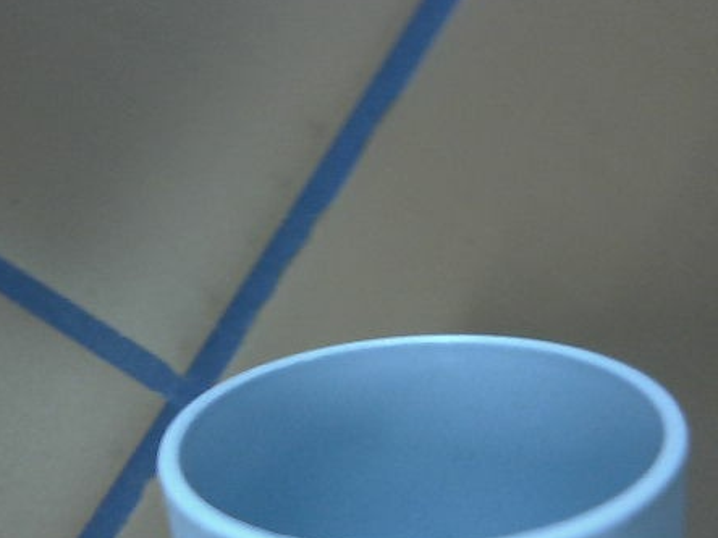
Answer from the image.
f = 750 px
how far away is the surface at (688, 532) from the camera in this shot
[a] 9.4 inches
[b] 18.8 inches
a
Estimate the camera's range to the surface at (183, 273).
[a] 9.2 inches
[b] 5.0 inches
a
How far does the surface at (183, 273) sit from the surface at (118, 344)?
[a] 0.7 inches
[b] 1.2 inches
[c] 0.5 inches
b
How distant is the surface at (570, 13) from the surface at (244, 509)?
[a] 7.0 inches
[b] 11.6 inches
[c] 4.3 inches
a
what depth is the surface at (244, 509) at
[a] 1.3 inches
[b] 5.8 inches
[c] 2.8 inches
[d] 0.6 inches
b
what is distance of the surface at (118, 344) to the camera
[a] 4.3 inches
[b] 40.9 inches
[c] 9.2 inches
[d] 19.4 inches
c
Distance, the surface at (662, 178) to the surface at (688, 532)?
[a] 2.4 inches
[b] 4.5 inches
b
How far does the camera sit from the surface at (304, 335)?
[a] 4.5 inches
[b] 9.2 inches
b
